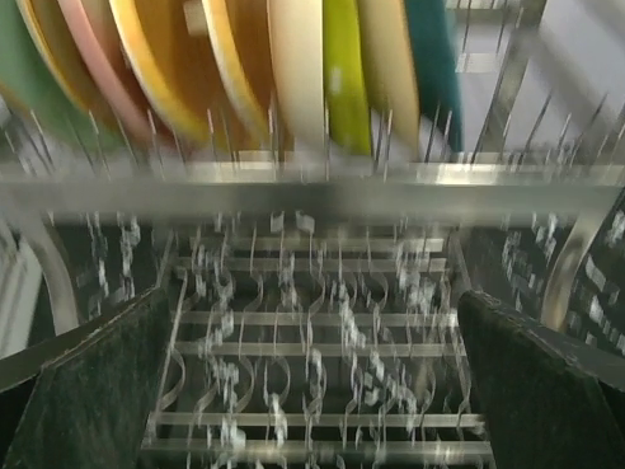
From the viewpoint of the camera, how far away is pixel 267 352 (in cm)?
59.8

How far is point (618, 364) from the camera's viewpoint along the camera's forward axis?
0.291 feet

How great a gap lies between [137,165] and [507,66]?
1.123 ft

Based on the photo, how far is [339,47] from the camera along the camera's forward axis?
0.23 meters

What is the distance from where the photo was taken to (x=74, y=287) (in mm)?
377

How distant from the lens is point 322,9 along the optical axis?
21.7 cm

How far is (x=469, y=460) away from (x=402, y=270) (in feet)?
0.86

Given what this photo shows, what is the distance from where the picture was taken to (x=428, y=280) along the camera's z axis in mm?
671

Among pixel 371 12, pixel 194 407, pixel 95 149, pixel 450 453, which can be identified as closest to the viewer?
pixel 371 12

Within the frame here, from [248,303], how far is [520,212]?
1.460 ft

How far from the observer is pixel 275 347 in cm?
60.2

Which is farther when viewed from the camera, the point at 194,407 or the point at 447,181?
the point at 194,407

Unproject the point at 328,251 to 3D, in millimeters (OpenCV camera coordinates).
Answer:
(23, 24, 713)

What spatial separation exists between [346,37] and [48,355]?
0.19m

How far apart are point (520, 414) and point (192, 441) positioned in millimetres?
489

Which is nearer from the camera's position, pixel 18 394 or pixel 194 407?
pixel 18 394

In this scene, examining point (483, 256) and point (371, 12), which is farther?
point (483, 256)

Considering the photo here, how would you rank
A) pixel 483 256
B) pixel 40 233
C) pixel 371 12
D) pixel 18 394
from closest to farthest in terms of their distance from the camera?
pixel 18 394
pixel 371 12
pixel 40 233
pixel 483 256

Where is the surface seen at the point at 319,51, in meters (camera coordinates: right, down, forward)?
(0.003, -0.083, 0.226)

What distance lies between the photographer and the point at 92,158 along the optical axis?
0.923 ft

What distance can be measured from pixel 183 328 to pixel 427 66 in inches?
18.94

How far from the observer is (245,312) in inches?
25.19

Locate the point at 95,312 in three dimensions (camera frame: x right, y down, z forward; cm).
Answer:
(-28.1, 10.0, 64.5)
